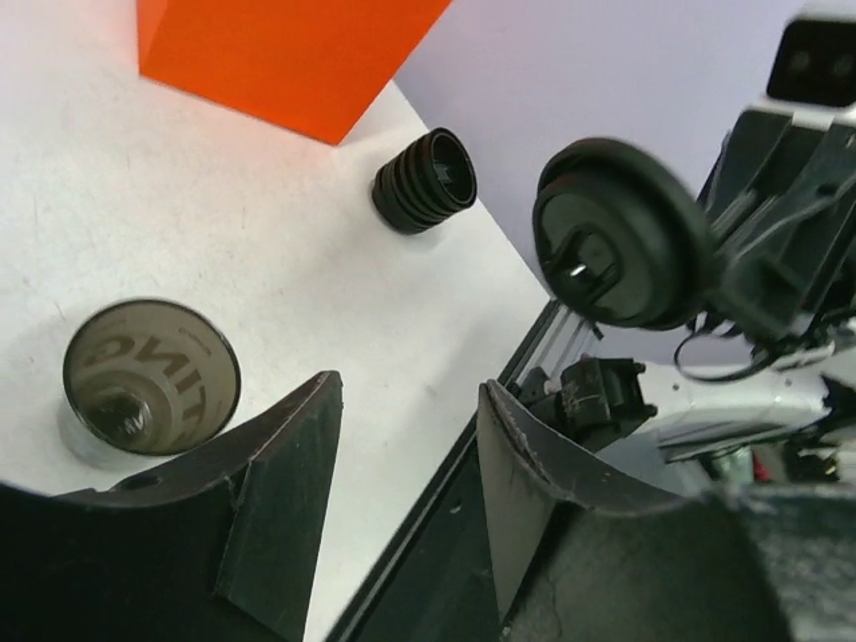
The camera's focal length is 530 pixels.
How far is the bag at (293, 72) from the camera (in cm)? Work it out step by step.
Physical size ≈ 23.2 cm
Edge pixels: (139, 72), (395, 72)
Size in pixels = 395 − 139 = 256 px
Depth = focal length × physical size / size in pixels = 530 × 23.2 / 256 = 48.0 cm
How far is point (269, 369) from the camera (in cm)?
42.9
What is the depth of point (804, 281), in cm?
24.1
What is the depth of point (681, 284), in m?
0.199
